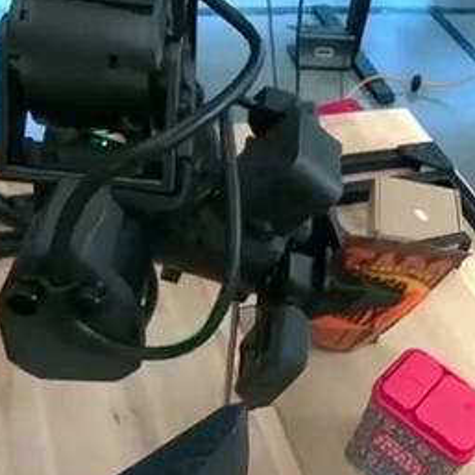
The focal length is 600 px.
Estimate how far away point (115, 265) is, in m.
0.249
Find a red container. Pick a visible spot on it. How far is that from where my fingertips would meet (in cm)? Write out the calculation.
Where the fingertips would meet: at (380, 430), depth ≈ 10.9 cm
Red container: at (429, 420), depth ≈ 31.8 cm
Forward = object depth - fingertip depth = 31.8 - 10.9 = 20.9 cm
Right of the fingertips ≈ 4.6 cm
Down from the fingertips ≈ 3.0 cm
Distance = √(forward² + right² + down²) = √(20.9² + 4.6² + 3.0²) = 21.6 cm
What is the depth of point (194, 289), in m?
0.642
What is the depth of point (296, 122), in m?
0.294
